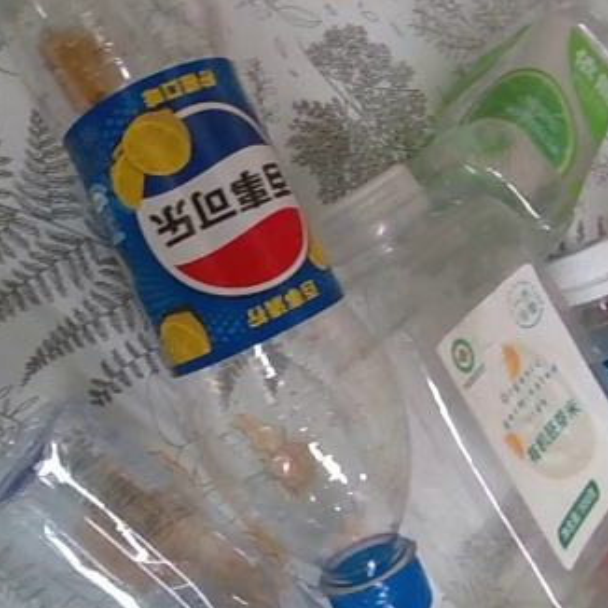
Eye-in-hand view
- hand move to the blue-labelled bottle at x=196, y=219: left 1.4 cm, up 0.6 cm and forward 11.2 cm
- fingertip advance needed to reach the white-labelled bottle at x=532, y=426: 13.1 cm
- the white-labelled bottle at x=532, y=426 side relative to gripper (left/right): right
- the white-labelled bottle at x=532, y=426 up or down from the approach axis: down
